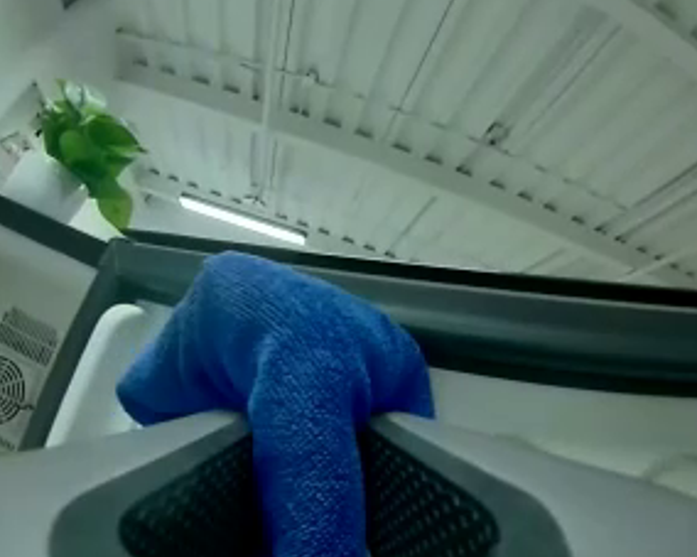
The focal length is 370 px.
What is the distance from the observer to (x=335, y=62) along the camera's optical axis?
1.933 meters

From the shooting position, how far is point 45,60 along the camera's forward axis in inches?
57.82

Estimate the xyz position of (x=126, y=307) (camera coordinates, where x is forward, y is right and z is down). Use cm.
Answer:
(15.5, -10.2, 1.6)

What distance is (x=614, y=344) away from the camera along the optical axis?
0.103 meters

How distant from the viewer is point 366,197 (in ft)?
9.975

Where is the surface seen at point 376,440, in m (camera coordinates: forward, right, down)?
(0.094, 0.008, 0.042)

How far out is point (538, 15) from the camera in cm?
136.9

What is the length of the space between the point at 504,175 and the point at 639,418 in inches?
104.90

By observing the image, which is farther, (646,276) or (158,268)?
(646,276)

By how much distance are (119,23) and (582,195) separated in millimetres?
3493

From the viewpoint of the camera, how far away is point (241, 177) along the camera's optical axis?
10.953 ft

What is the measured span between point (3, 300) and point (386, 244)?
3.430m

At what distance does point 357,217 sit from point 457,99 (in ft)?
5.220

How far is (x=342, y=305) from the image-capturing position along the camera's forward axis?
0.100 m

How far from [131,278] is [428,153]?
2.549 m

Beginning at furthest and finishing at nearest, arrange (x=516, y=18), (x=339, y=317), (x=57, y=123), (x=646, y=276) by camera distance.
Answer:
1. (x=646, y=276)
2. (x=516, y=18)
3. (x=57, y=123)
4. (x=339, y=317)

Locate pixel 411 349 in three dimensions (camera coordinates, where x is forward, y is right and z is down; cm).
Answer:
(10.9, 1.8, 2.1)

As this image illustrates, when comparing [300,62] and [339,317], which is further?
[300,62]

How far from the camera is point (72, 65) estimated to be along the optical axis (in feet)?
5.582

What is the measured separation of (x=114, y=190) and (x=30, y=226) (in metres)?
0.222

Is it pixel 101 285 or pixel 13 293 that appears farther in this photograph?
pixel 13 293

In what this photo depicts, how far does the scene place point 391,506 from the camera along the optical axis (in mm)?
91

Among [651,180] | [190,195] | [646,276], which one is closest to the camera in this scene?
[651,180]
